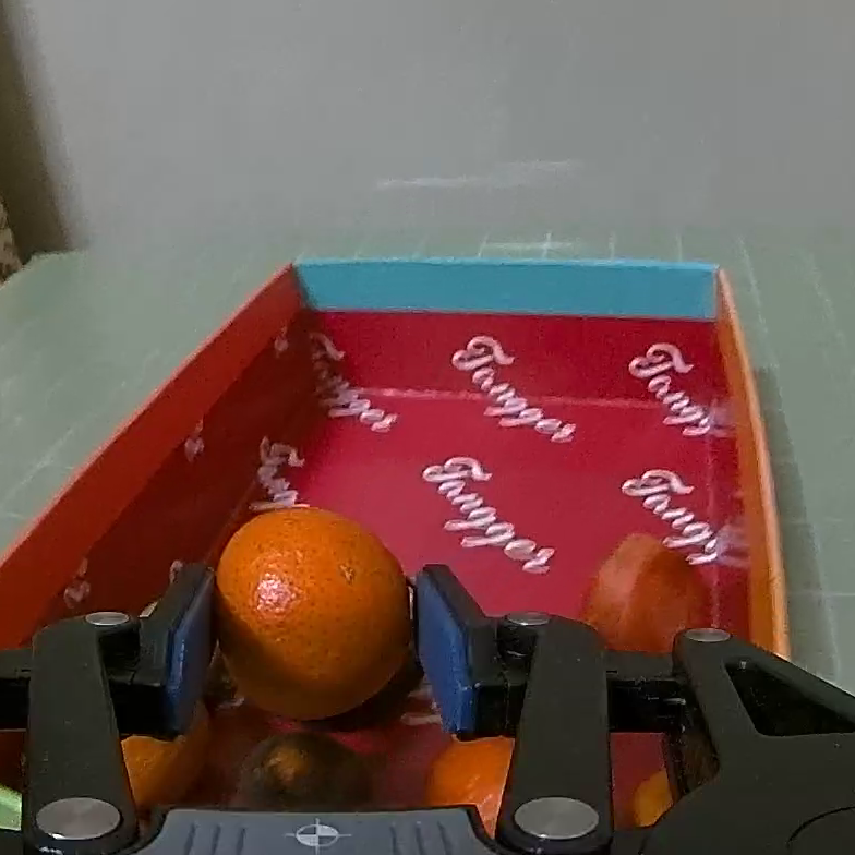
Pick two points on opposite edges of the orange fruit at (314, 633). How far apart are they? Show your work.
True size ≈ 3.6 cm
Endpoints: (308, 509), (319, 719)
Apparent size = √((319 - 308)² + (719 - 509)²) = 210 px
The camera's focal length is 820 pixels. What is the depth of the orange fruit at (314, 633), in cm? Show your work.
Distance from the camera = focal length × true size / apparent size = 820 × 3.6 / 210 = 14.1 cm
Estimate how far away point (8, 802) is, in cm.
11.8
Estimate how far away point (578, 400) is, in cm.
29.6
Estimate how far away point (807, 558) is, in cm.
20.7
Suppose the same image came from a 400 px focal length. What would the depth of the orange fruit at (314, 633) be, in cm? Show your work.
Distance from the camera = focal length × true size / apparent size = 400 × 3.6 / 210 = 6.9 cm
